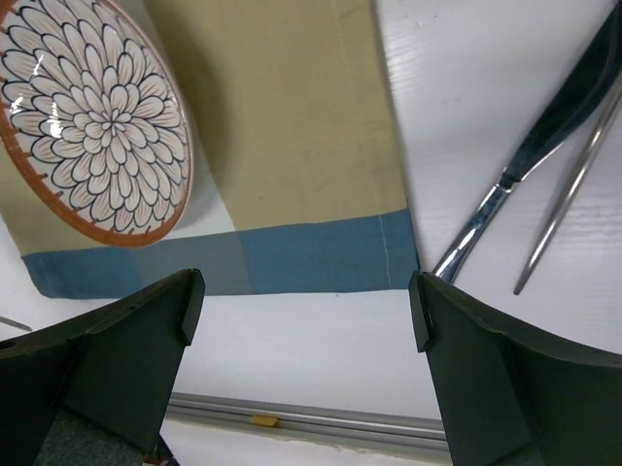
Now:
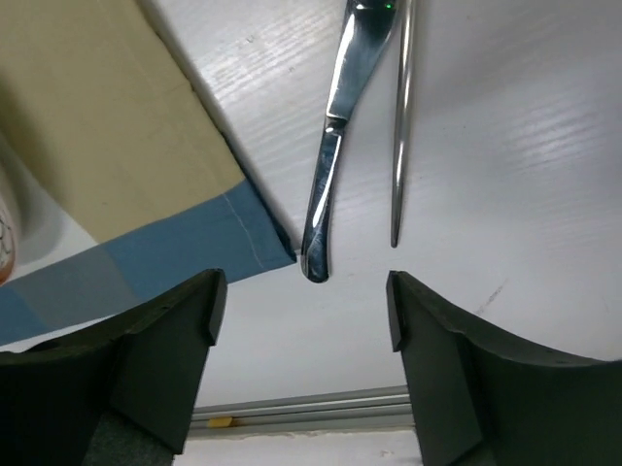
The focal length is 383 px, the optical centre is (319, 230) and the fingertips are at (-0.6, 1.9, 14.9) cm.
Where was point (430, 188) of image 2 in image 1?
[580, 252]
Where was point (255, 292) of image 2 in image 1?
[371, 306]
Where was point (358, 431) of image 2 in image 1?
[409, 458]
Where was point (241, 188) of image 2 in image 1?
[399, 214]
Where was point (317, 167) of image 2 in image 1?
[475, 213]
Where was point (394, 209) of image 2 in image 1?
[528, 262]
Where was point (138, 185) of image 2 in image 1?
[301, 190]
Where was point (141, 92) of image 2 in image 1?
[343, 117]
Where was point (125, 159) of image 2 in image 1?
[301, 166]
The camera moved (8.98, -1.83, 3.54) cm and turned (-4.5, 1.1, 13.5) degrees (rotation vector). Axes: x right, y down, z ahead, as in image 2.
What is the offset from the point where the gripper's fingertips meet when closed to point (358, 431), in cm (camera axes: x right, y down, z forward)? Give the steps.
Same point in image 1: (409, 458)
Lens distortion: small
Without the rotation = (409, 458) rotated by (4.5, -1.1, -13.5) degrees = (443, 393)
Shift in x = 443 − 358 = 85 px
Pixels from centre = 443 − 319 = 124 px
Depth = (focal length × move right − pixels from centre × move ahead) ÷ shift = (383 × 8.98 − 124 × 3.54) ÷ 85 = (3439.34 − 438.96) ÷ 85 = 3000.38 ÷ 85 = 35.3 cm
Right of the camera ≈ 3.6 cm
Down from the camera ≈ 18.8 cm
From the fingertips = (right, down, depth) − fingertips = (3.6, 18.8, 35.3) − (-0.6, 1.9, 14.9) = (4.2, 16.9, 20.4) cm
Is that point where the fingertips would close? no
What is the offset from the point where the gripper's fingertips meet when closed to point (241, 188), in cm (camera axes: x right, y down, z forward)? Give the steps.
Same point in image 1: (399, 214)
Lens distortion: small
Without the rotation = (399, 214) rotated by (4.5, -1.1, -13.5) degrees = (383, 167)
Shift in x = 383 − 241 = 142 px
Pixels from centre = 383 − 319 = 64 px
Depth = (focal length × move right − pixels from centre × move ahead) ÷ shift = (383 × 8.98 − 64 × 3.54) ÷ 142 = (3439.34 − 226.56) ÷ 142 = 3212.78 ÷ 142 = 22.6 cm
Right of the camera = (x − centre x) × depth ÷ focal length = (241 − 319) × 22.6 ÷ 383 = -4.6 cm
Down from the camera = (y − centre y) × depth ÷ focal length = (188 − 230) × 22.6 ÷ 383 = -2.5 cm
From the fingertips = (right, down, depth) − fingertips = (-4.6, -2.5, 22.6) − (-0.6, 1.9, 14.9) = (-4.0, -4.4, 7.7) cm
Is that point where the fingertips would close? no
